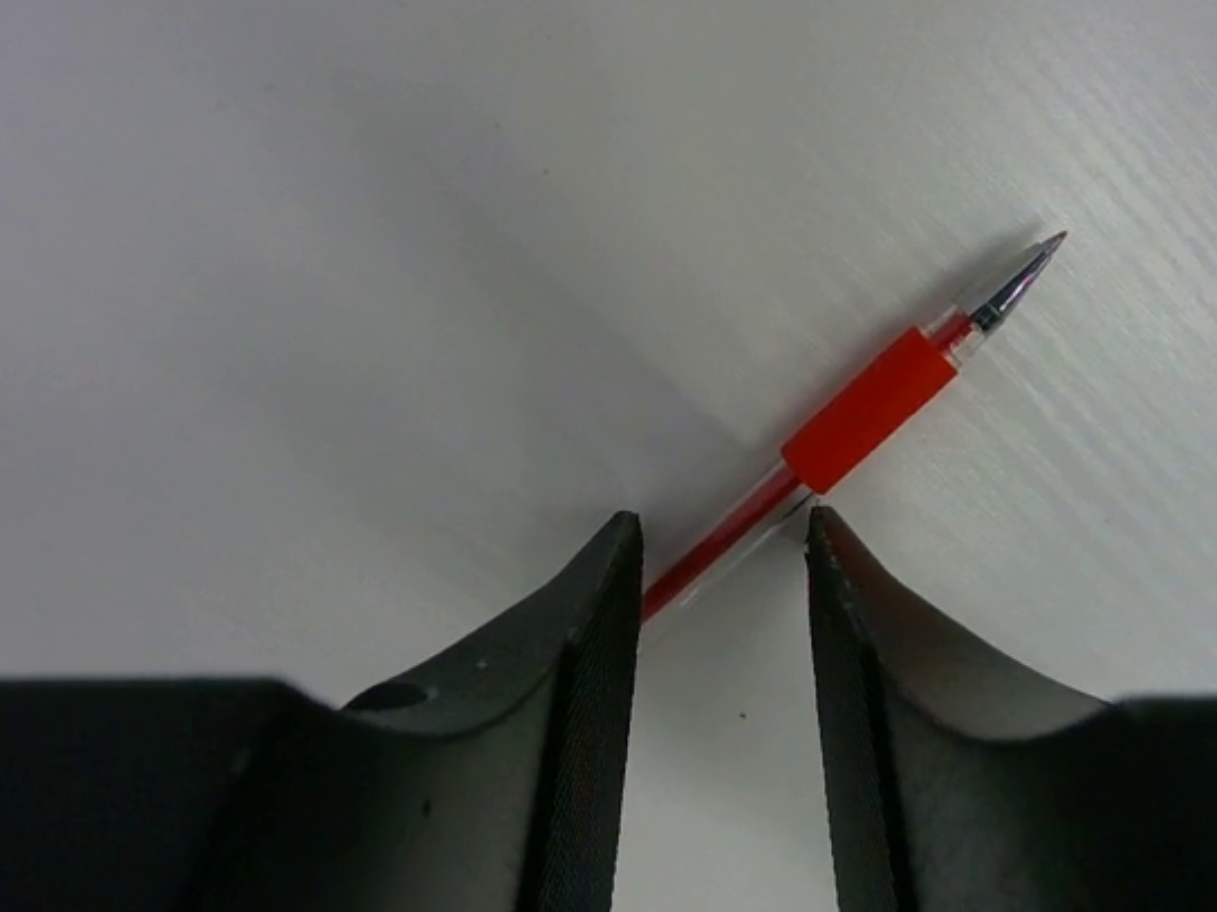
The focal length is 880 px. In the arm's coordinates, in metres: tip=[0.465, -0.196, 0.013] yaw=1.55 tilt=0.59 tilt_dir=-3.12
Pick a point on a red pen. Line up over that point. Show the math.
Red pen: pixel (904, 379)
Spot straight below the gripper: (720, 523)
Error right in the picture: about 0.028 m
Error up in the picture: about 0.027 m
Picture right, in the arm's axes = (cos(yaw), sin(yaw)) = (cos(1.55), sin(1.55)) = (0.021, 1.000)
Picture up, in the arm's axes = (-sin(yaw), cos(yaw)) = (-1.000, 0.021)
Move = error right * picture right + error up * picture up = 0.028 * (0.021, 1.000) + 0.027 * (-1.000, 0.021) = (-0.026, 0.029) m
Goal = tip + move = (0.465, -0.196) + (-0.026, 0.029) = (0.439, -0.167) m
Length of the move = sqrt((-0.026)^2 + 0.029^2) = 0.039 m
Lined up before the move (within 0.02 m)? 0.039 >= 0.02, so no
